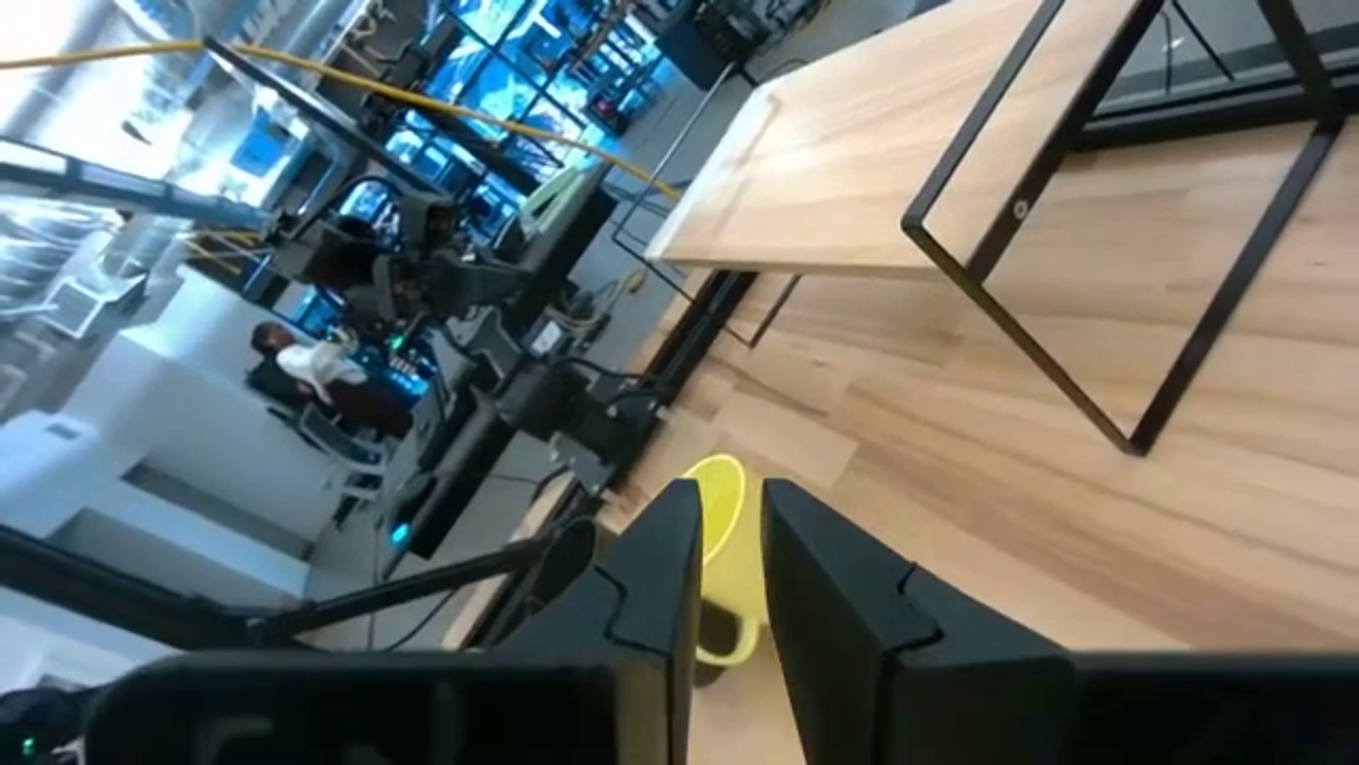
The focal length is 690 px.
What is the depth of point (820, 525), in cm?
8.7
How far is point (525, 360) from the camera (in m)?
0.729
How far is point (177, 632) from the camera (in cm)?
62.8
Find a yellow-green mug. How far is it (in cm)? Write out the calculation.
Location: (725, 540)
Opposite edges: (720, 455), (735, 663)
Span in the image = √((735 − 720)² + (663 − 455)²) = 209 px
True span ≈ 13.0 cm
Depth = focal length × true span ÷ span in the image = 690 × 13.0 ÷ 209 = 42.9 cm
